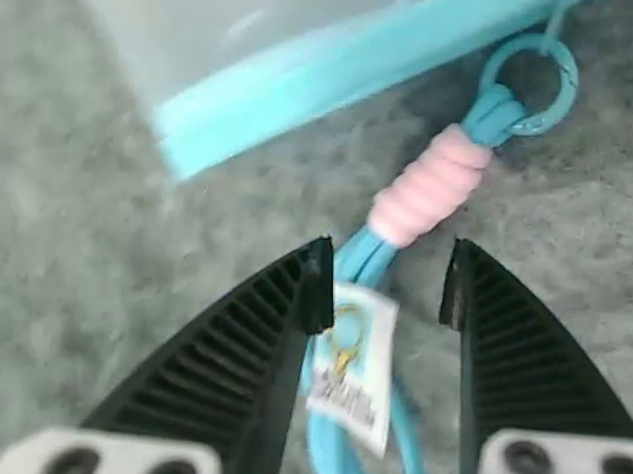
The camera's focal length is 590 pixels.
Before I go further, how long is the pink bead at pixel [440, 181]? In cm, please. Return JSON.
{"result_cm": 3.5}
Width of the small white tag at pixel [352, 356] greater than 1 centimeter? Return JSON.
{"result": true}
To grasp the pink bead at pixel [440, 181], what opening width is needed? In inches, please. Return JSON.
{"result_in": 0.7}
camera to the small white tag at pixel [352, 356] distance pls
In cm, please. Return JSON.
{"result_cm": 16.5}
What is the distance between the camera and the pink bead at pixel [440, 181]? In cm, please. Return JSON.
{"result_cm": 15.2}
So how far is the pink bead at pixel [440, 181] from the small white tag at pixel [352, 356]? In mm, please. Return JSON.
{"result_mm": 56}
